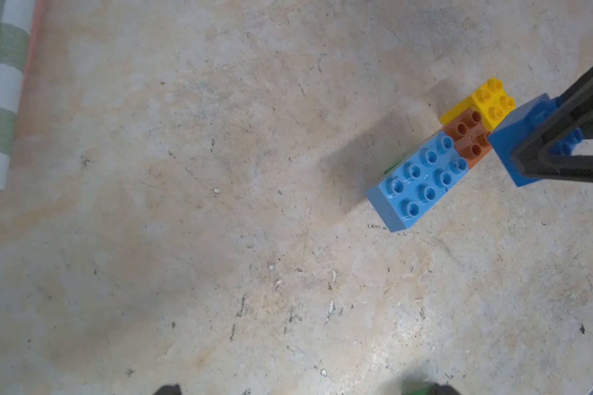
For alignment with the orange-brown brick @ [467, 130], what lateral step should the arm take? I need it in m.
Something like 0.114 m to the right.

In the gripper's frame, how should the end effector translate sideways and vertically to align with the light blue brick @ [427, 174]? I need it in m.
The gripper should go 0.083 m to the right and 0.022 m up.

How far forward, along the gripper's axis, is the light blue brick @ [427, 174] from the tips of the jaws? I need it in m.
0.123 m or so.

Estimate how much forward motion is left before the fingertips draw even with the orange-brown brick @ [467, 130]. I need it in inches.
Still 5.7 in.

